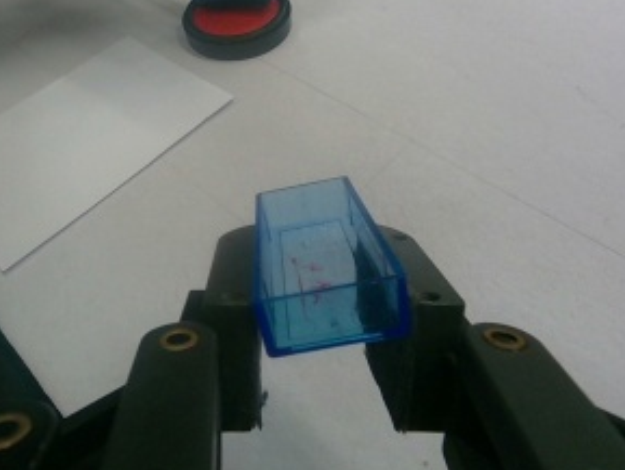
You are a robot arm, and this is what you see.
How far from the camera would you say the spot at (70, 87) is, in cm? Format: JSON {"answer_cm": 28}
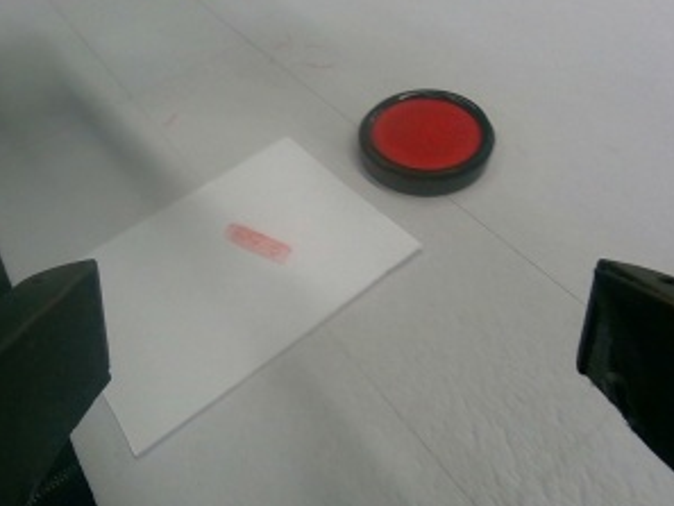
How far from the camera would you say the spot at (191, 1) is, in cm? Format: JSON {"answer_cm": 38}
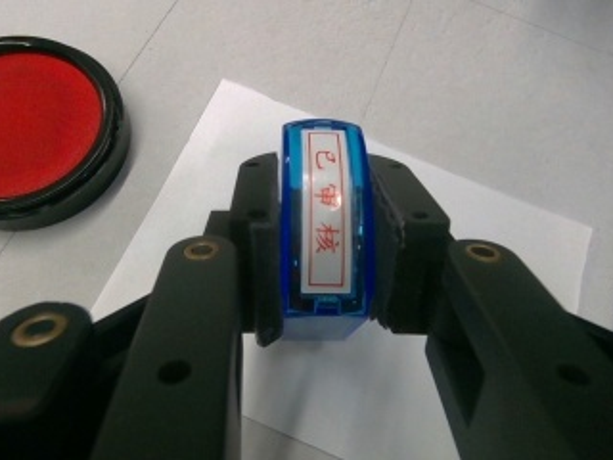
How far from the camera would you say the spot at (326, 349) is, in cm? Format: JSON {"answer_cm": 13}
